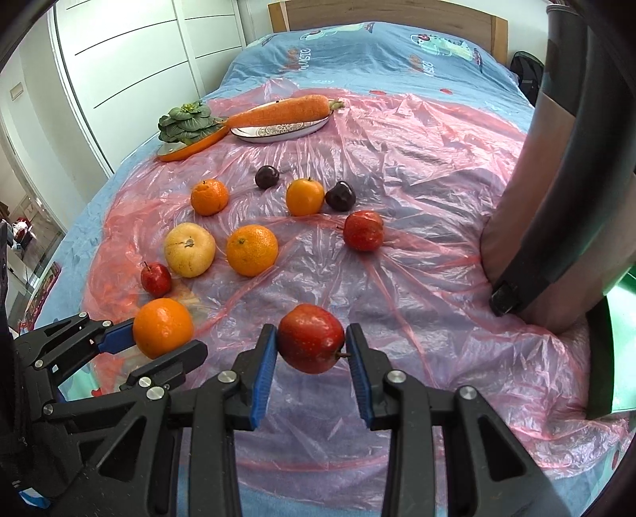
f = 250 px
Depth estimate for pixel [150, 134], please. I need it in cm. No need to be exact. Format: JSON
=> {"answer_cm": 85}
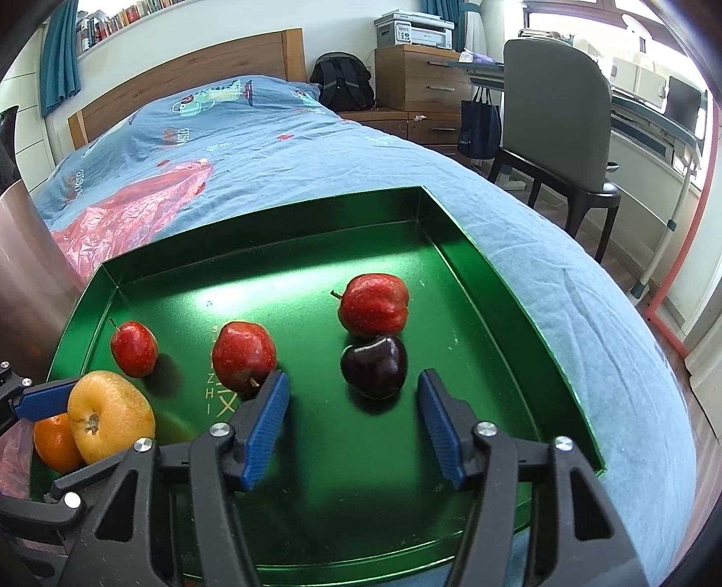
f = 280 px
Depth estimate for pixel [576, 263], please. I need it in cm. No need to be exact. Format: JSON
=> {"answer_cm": 17}
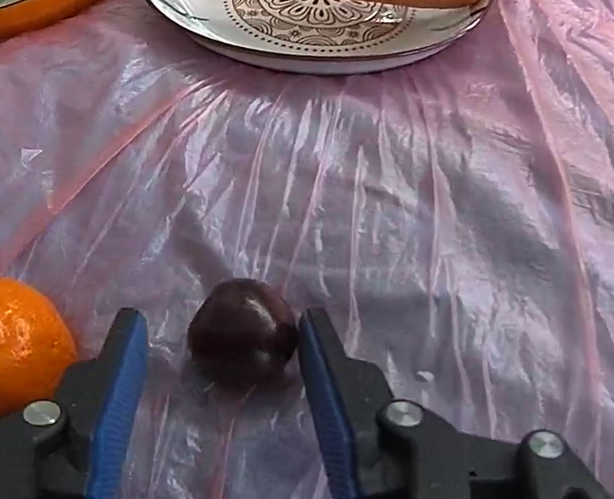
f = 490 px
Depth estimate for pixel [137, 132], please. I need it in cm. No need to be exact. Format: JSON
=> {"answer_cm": 17}
